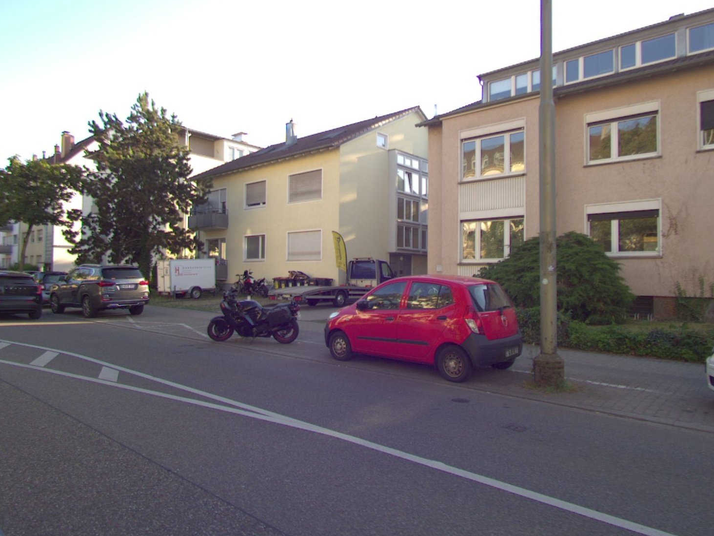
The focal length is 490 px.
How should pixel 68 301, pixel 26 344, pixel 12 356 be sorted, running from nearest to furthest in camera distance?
pixel 12 356, pixel 26 344, pixel 68 301

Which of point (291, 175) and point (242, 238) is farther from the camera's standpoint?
point (242, 238)

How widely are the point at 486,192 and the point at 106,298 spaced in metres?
13.9

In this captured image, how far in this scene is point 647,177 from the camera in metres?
15.8

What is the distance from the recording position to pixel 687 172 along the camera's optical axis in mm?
15085

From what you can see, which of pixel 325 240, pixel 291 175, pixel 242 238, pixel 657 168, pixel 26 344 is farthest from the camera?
pixel 242 238

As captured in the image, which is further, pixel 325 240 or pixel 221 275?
pixel 221 275

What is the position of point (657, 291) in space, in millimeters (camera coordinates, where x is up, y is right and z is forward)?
(-718, 9425, 15551)

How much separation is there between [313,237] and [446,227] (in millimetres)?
8715

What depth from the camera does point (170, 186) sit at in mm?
24461

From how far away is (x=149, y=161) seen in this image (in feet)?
87.0

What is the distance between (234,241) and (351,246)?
8943mm

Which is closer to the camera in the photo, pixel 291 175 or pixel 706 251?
pixel 706 251

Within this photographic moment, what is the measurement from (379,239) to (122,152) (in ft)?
49.9

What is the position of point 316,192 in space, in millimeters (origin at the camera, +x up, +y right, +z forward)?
(3911, -2138, 25620)

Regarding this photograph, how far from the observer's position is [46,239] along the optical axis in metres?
50.9

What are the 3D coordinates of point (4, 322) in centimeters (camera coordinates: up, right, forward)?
(-166, -1107, 1502)

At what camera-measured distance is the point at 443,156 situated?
19.4m

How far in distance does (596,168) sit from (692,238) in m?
3.61

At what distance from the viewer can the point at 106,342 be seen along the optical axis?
10777mm

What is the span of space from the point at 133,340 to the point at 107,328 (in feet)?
10.9

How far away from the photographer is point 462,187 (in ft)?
62.1

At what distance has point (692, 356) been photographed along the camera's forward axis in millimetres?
8835
